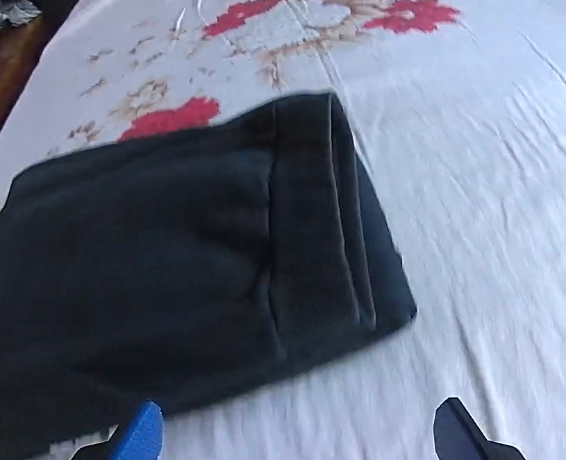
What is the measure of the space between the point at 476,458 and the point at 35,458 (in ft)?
0.936

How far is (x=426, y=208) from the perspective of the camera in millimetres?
272

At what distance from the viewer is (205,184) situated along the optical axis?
9.35 inches

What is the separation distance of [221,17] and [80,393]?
1.724ft

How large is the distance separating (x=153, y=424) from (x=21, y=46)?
1304mm

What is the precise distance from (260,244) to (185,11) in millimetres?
554

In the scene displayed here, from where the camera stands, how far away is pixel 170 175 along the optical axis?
246 millimetres

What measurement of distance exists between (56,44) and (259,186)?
0.777 meters

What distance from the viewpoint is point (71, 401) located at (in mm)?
197

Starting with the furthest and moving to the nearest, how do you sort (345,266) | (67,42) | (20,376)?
(67,42) > (20,376) > (345,266)

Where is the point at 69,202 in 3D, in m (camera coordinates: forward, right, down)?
(0.259, -0.141, -0.022)

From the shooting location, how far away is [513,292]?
22.2 cm

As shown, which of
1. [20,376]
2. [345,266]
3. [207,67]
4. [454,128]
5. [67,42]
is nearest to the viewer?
[345,266]

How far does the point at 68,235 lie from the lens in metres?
0.244

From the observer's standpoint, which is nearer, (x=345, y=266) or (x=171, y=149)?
(x=345, y=266)

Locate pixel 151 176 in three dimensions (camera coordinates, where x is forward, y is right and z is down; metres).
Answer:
(0.249, -0.078, -0.034)

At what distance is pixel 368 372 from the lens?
218 millimetres

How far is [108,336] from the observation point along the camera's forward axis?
198 millimetres

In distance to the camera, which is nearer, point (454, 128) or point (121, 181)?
point (121, 181)

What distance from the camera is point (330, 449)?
0.199 m

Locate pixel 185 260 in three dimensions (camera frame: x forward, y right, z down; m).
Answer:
(0.220, -0.051, 0.015)

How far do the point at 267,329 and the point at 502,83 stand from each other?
31.0 centimetres

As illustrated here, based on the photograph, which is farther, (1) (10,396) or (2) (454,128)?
(2) (454,128)
